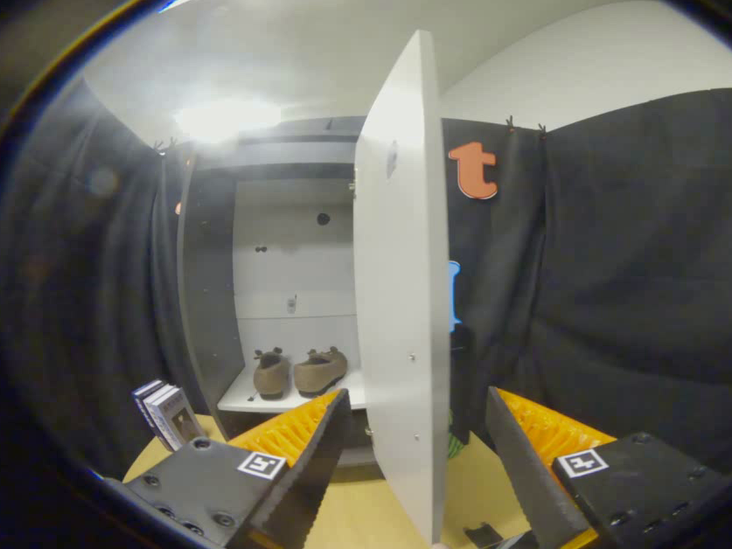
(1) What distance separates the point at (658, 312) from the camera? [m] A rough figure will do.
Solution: The distance from the camera to the point at (658, 312) is 0.48m.
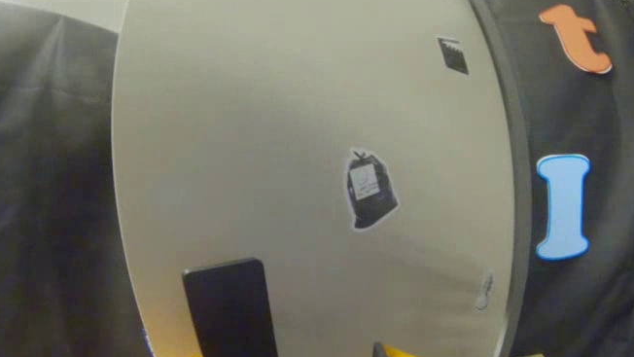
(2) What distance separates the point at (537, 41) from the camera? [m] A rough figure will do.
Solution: The distance from the camera to the point at (537, 41) is 0.68m.
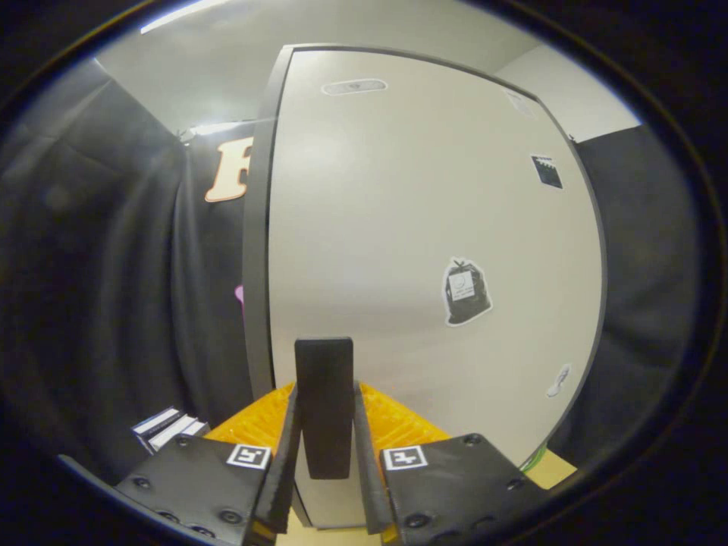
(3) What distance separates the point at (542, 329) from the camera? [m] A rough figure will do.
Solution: The distance from the camera to the point at (542, 329) is 0.19m.
